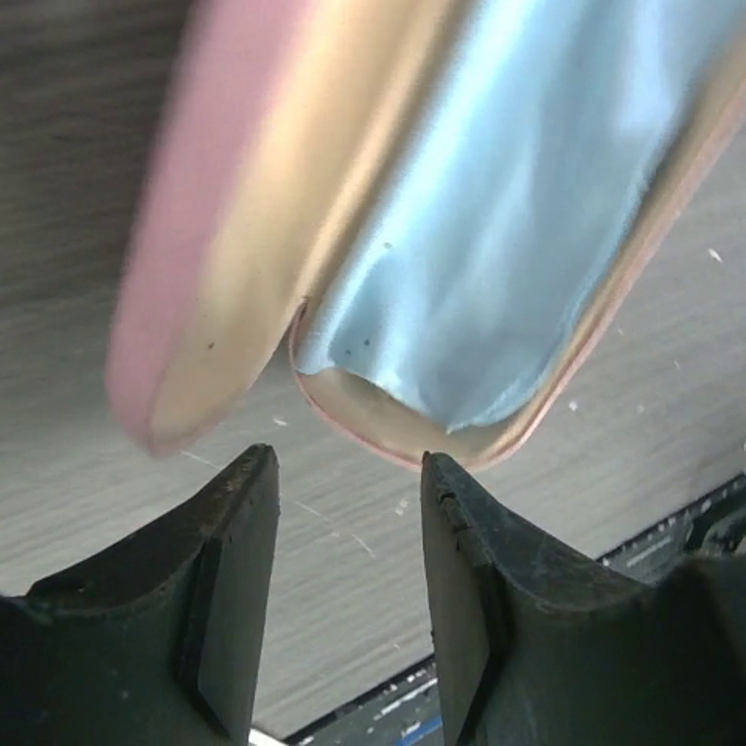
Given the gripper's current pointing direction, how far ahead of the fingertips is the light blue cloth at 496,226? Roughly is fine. about 5 cm
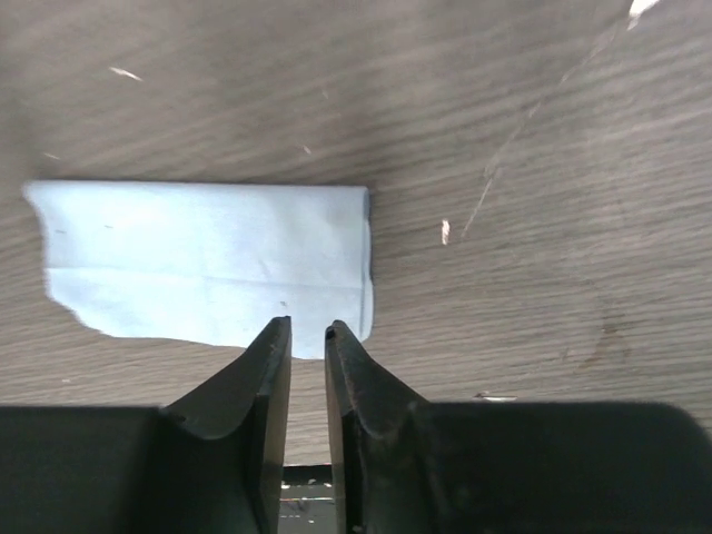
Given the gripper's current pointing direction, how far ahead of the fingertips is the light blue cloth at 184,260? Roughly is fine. about 4 cm
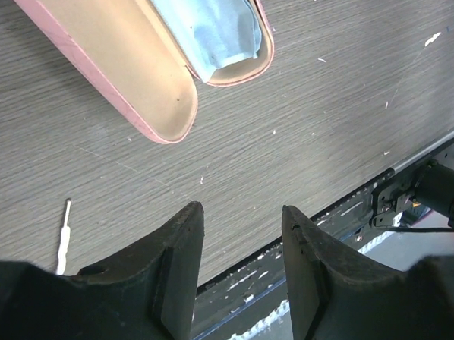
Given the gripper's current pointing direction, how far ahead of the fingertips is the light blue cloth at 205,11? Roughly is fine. about 12 cm
